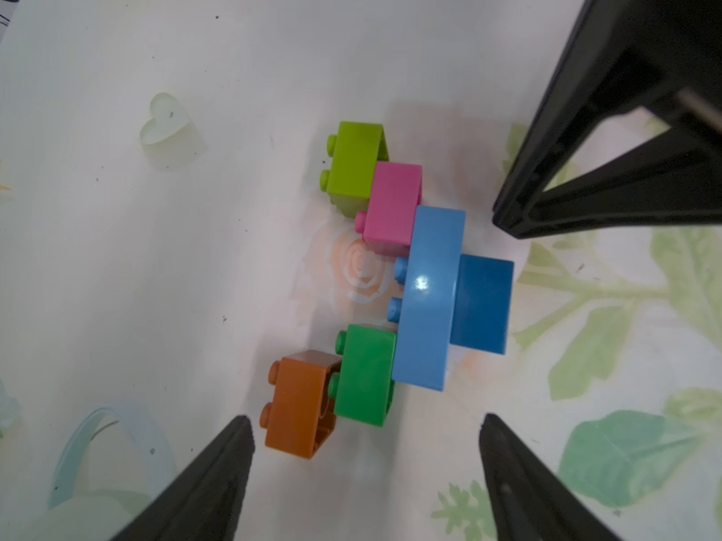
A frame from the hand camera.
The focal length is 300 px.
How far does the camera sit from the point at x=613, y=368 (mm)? 130 millimeters
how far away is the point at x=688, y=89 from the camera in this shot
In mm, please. 58 millimeters
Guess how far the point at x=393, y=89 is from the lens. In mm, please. 169 millimeters
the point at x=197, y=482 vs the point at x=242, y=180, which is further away the point at x=242, y=180
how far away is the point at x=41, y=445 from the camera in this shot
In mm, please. 182 millimeters
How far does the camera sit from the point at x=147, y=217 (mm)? 190 millimeters
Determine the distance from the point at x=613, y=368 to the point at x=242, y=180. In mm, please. 207 millimeters
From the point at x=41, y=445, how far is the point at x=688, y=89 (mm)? 307 millimeters
